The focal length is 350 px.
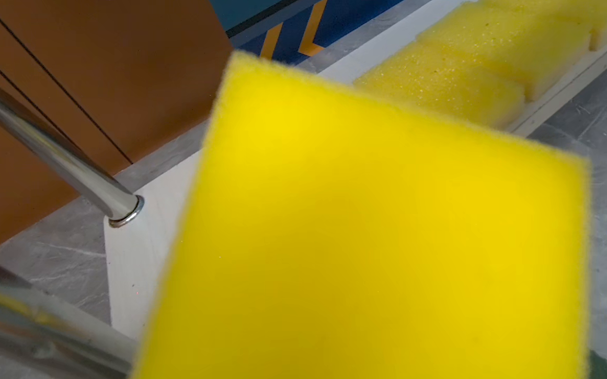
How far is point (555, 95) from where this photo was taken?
222 millimetres

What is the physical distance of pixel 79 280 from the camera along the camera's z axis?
1.312ft

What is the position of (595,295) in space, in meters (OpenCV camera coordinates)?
(0.180, 0.062, 0.196)

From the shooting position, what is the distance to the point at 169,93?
51.8 centimetres

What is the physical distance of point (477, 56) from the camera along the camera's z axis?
246 millimetres

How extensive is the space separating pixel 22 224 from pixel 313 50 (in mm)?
464

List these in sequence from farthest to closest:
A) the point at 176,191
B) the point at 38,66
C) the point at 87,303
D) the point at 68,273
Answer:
the point at 38,66
the point at 68,273
the point at 87,303
the point at 176,191

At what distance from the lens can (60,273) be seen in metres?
0.419

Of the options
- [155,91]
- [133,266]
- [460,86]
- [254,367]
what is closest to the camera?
[254,367]

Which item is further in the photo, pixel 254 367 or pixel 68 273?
pixel 68 273

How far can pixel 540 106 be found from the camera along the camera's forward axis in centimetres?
22.0

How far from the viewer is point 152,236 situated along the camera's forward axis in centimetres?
29.0

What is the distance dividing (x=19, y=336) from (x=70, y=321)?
0.061 feet

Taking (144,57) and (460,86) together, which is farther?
(144,57)

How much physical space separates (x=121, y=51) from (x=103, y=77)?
1.51 inches

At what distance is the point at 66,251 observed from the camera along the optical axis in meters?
0.442

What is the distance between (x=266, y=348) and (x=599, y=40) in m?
0.305

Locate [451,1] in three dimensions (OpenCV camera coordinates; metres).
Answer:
(0.163, -0.193, 0.358)

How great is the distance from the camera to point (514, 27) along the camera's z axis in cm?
25.1

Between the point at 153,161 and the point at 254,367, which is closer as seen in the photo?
the point at 254,367

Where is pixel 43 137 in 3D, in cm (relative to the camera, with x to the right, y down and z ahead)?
(-17.1, -3.4, 26.3)

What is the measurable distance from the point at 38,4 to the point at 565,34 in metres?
0.517

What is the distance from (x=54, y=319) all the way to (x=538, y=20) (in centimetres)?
33.7
